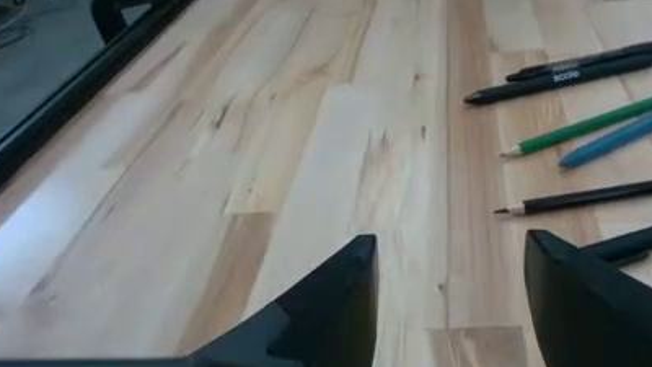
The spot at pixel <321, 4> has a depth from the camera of 596 mm.
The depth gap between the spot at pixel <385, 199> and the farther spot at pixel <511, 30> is 136 mm.
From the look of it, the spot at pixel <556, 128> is 324 mm from the camera.
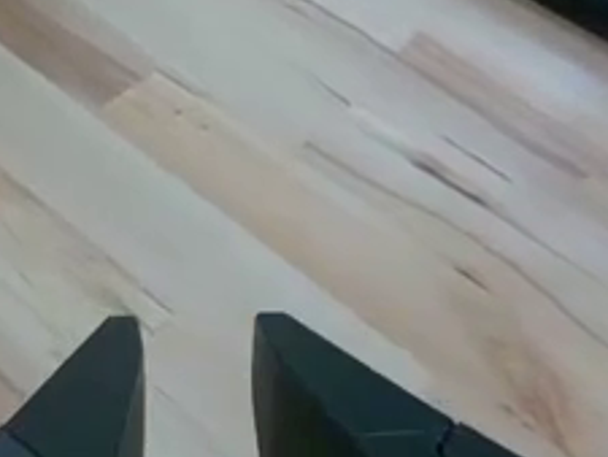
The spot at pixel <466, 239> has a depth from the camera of 335 mm.
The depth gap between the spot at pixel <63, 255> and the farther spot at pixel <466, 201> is 74 mm.
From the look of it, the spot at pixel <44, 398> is 78 mm from the camera.
